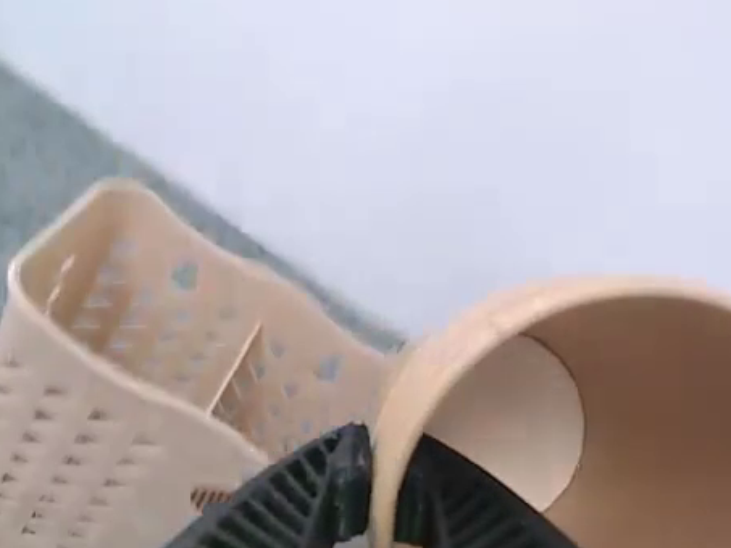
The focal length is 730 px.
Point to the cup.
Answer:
(649, 455)

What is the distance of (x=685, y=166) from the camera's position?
0.45 metres

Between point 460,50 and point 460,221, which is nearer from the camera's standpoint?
point 460,50

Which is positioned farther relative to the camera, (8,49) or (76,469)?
(8,49)

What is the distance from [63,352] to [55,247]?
0.138ft

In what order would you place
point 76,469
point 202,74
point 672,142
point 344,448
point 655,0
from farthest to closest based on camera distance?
1. point 202,74
2. point 672,142
3. point 655,0
4. point 76,469
5. point 344,448

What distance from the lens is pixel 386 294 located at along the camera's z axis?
56.1 cm

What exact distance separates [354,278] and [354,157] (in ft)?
0.33

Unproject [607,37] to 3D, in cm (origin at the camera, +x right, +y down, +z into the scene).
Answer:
(14.0, -13.7, 41.7)

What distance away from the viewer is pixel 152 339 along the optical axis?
0.33 m

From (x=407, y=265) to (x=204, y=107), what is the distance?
6.95 inches

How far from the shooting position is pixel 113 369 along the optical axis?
233 millimetres

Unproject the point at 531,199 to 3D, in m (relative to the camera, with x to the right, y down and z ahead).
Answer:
(0.112, -0.051, 0.487)

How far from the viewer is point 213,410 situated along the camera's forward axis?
1.128 ft

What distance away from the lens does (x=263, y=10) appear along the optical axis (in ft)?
1.51

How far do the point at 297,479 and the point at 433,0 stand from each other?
0.37m

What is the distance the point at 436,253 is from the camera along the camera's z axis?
0.53m

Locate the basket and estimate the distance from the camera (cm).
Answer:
(116, 390), 23.6 cm

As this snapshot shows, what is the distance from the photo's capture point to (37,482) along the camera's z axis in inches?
11.29
